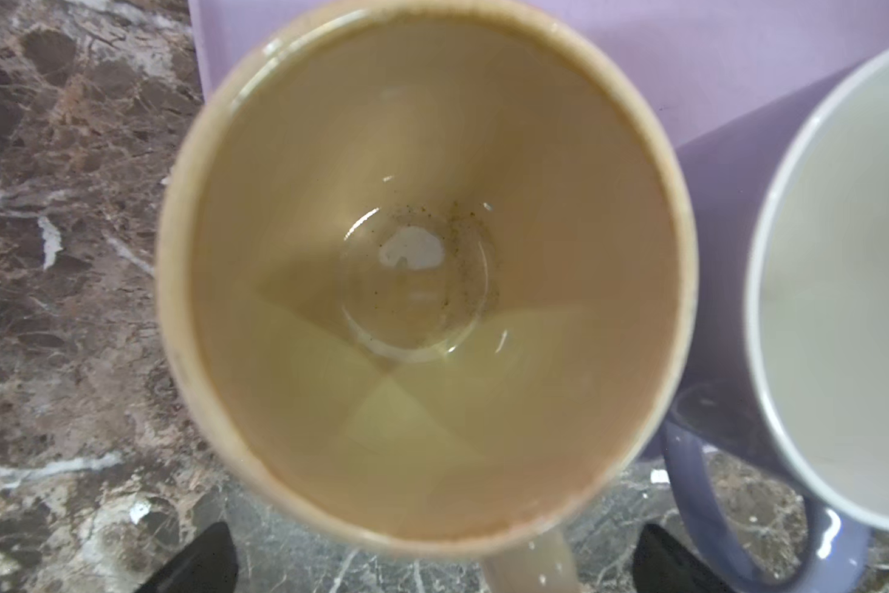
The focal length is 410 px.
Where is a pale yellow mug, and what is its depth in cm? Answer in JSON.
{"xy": [417, 266], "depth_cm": 13.6}
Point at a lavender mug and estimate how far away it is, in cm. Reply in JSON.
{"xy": [732, 214], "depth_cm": 7.6}
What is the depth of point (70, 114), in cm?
13.8
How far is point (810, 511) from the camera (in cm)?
9.3
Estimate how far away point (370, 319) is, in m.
0.136
